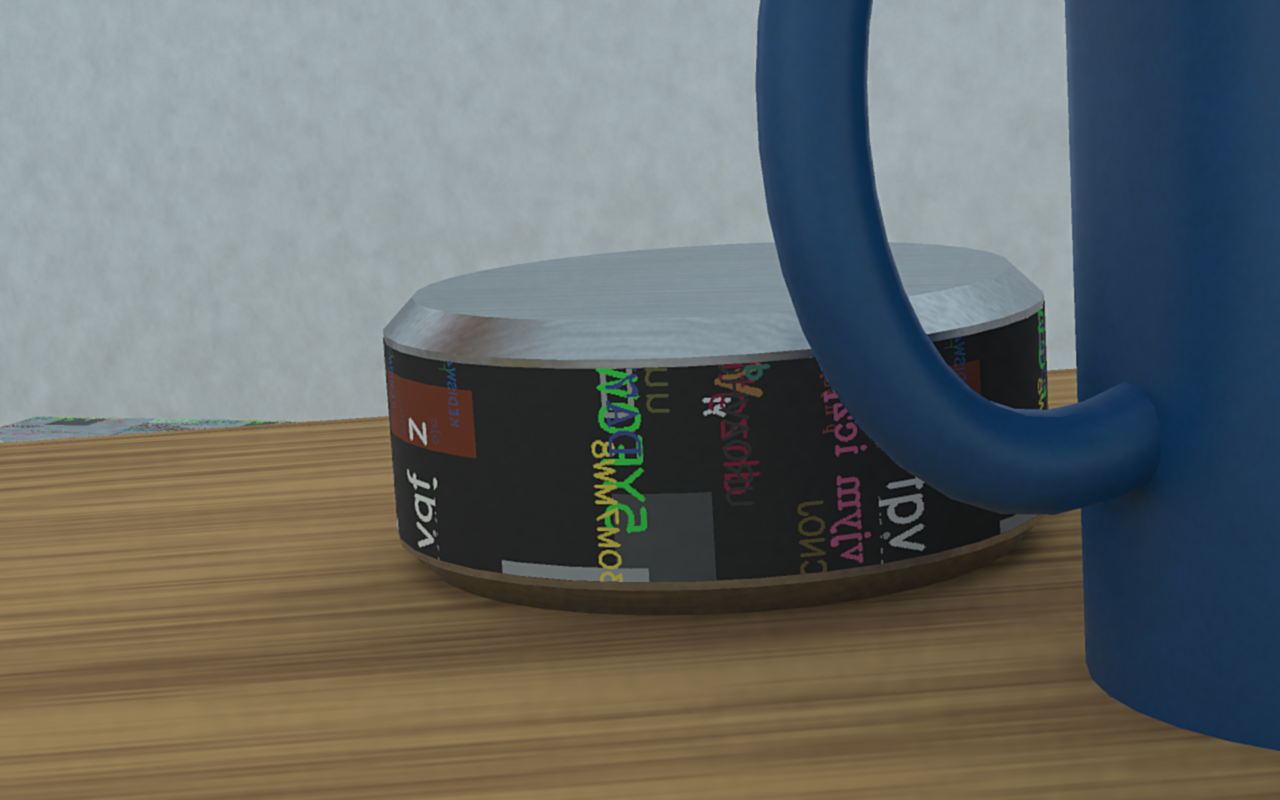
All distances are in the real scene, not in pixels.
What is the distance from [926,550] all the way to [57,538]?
133 mm

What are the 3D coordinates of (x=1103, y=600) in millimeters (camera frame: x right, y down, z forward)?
(46, 20, 253)

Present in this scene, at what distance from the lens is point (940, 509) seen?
29.7 centimetres

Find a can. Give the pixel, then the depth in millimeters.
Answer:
[682,433], 288 millimeters

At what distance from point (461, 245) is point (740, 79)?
0.672 metres

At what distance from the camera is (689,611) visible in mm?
295

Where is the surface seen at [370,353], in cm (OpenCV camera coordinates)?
(-48.6, -8.4, 457.0)

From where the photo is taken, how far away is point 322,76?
452.9 centimetres

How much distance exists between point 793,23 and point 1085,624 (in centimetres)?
7.8

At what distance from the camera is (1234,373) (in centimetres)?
23.0

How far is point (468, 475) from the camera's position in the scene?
30.2cm

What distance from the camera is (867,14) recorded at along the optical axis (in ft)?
0.735

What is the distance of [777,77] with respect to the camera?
0.223 metres

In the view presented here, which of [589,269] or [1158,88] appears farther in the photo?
[589,269]

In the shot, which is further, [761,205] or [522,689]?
[761,205]

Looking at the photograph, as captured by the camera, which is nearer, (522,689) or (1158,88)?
(1158,88)

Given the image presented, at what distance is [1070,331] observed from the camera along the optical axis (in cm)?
367.8

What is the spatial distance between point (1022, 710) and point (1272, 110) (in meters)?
0.065
